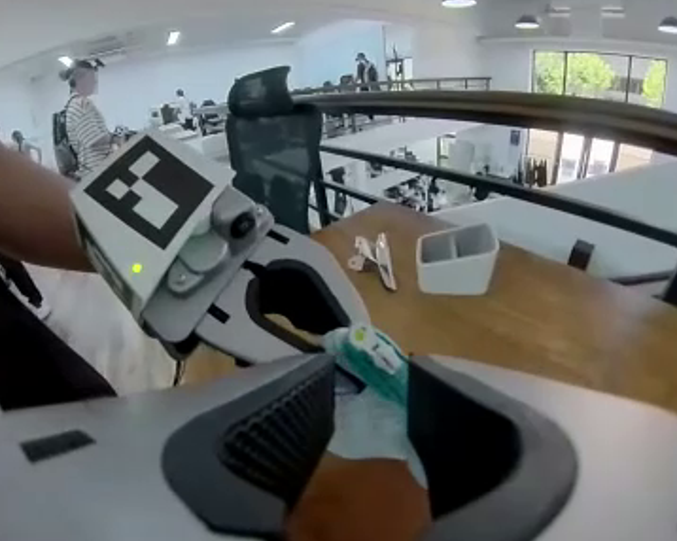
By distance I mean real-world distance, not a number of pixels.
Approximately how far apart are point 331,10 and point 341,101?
14.908 feet

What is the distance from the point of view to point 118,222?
124 mm

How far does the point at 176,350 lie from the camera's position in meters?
0.17

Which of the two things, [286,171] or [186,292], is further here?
[286,171]

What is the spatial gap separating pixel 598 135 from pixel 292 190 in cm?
94.0

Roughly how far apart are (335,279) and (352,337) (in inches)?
1.82

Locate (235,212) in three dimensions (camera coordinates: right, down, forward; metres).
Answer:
(-0.059, -0.031, 0.157)

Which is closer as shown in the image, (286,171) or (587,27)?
(286,171)

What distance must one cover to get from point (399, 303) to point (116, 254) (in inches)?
15.62

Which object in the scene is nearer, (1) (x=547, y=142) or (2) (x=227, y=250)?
(2) (x=227, y=250)

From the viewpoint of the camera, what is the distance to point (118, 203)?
0.410 feet

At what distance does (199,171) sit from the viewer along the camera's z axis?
0.15 metres

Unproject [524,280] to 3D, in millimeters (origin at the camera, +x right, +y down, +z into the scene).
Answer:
(318, 29, 435)

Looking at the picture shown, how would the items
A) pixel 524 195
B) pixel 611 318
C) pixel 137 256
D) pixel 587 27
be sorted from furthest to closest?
1. pixel 587 27
2. pixel 524 195
3. pixel 611 318
4. pixel 137 256

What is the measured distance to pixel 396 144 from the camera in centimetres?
500.9

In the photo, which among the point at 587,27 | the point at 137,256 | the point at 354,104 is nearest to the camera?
the point at 137,256

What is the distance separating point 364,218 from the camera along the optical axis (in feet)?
2.34

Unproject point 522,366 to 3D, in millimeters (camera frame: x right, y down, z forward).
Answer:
(230, 132, 322)

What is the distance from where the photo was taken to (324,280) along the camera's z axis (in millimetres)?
194

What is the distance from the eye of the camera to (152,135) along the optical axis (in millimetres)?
141

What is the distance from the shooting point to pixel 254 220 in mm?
171

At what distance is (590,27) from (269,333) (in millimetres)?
6808

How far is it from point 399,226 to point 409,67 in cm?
552.3
